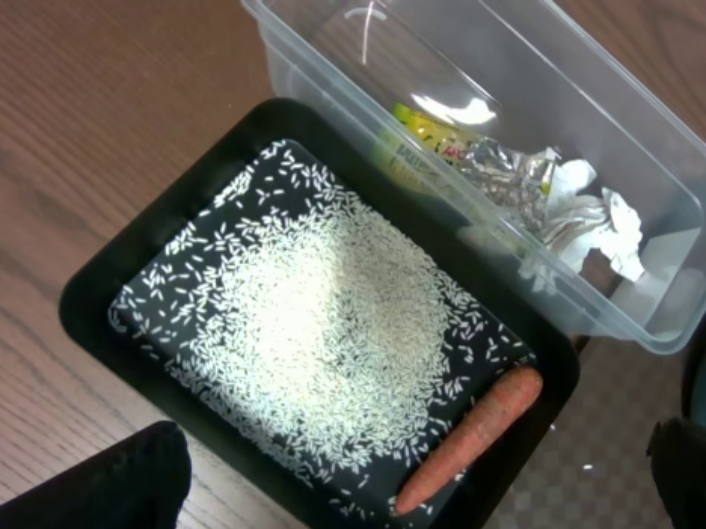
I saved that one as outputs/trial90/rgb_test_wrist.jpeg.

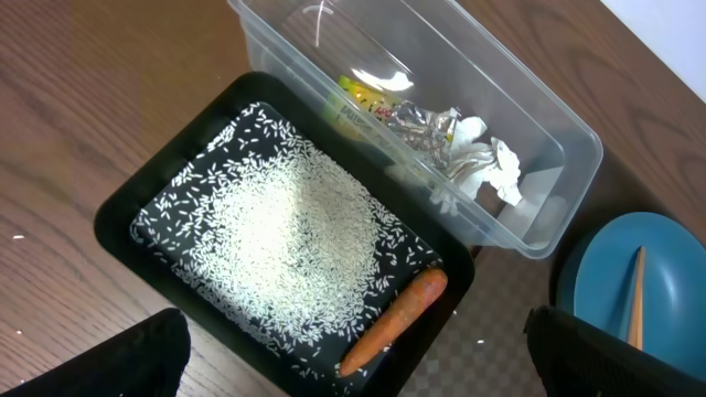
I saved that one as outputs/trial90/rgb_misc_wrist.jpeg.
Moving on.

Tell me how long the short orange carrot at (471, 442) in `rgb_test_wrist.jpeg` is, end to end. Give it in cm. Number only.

12.7

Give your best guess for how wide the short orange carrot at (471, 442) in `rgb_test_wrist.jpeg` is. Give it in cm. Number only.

2.4

